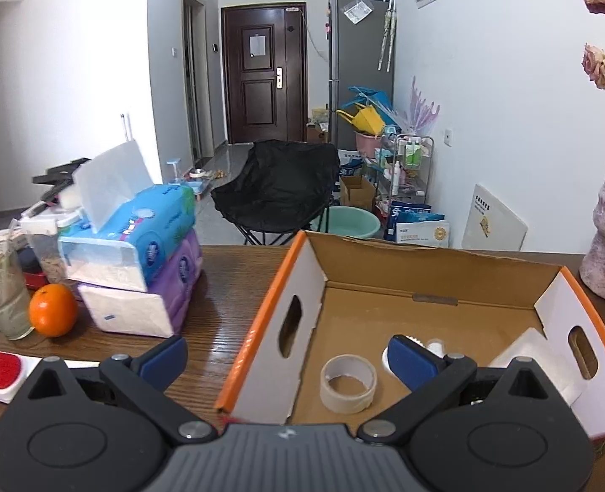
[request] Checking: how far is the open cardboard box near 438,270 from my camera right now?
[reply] The open cardboard box near 438,270 lies at roughly 0.3 meters from the camera.
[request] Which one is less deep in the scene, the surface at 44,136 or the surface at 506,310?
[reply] Looking at the surface at 44,136 and the surface at 506,310, the camera sits closer to the surface at 506,310.
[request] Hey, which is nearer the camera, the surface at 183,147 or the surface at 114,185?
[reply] Of the two, the surface at 183,147 and the surface at 114,185, the one nearest the camera is the surface at 114,185.
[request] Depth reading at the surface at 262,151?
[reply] The surface at 262,151 is at a depth of 1.6 meters.
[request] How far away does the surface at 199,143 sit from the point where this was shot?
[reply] The z-distance from the camera to the surface at 199,143 is 3.5 meters.
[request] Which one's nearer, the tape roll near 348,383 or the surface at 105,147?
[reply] Between the tape roll near 348,383 and the surface at 105,147, the one more in the foreground is the tape roll near 348,383.
